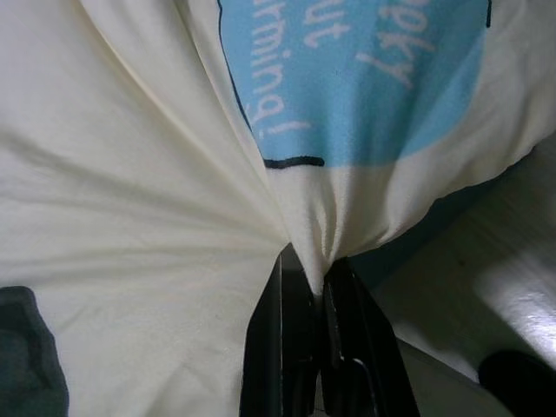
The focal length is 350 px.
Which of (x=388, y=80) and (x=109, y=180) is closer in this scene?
(x=388, y=80)

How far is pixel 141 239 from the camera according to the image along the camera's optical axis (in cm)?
13.4

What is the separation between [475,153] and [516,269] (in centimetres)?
46.7

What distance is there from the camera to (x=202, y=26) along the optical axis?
121 millimetres

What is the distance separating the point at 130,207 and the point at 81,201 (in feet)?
0.07

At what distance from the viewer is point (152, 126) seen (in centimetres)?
13.1

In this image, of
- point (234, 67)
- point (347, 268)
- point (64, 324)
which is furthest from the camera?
point (64, 324)

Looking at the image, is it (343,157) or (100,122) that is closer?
(343,157)

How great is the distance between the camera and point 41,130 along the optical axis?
0.461 ft

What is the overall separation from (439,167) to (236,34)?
7.4 centimetres

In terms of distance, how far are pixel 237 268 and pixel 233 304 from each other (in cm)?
1.2

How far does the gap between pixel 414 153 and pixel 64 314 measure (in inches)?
5.92

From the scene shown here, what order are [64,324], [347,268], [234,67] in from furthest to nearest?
[64,324] > [234,67] > [347,268]

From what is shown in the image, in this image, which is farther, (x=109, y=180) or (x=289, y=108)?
(x=109, y=180)

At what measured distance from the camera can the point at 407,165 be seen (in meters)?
0.10

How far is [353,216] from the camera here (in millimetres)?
91

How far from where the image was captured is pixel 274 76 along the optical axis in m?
0.10

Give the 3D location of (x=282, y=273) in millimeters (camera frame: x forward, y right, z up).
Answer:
(83, 1, -16)

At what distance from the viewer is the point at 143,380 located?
0.13 meters

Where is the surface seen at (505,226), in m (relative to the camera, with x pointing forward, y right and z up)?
(0.492, 0.315, -0.031)

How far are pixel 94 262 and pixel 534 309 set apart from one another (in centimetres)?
54.0

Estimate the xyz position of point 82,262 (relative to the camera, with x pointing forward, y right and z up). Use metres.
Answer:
(0.142, -0.080, -0.024)

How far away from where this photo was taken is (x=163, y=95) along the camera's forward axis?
128mm
